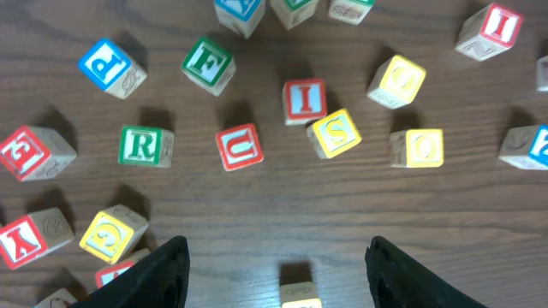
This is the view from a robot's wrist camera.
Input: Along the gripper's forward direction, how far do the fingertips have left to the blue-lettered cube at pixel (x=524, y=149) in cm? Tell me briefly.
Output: Approximately 13.9 centimeters.
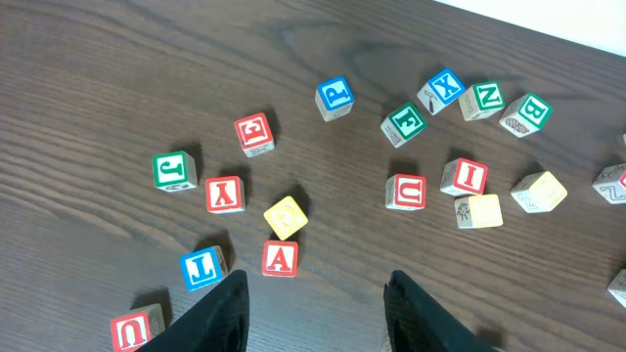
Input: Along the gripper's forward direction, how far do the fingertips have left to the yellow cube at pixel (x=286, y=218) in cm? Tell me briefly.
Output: Approximately 17.1 centimeters.
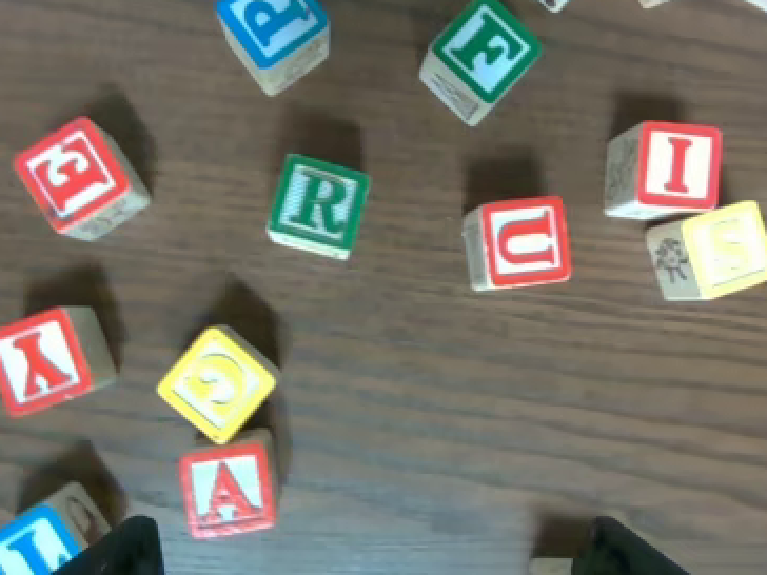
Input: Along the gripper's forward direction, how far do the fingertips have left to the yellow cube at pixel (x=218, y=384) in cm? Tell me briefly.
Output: Approximately 12.9 centimeters.
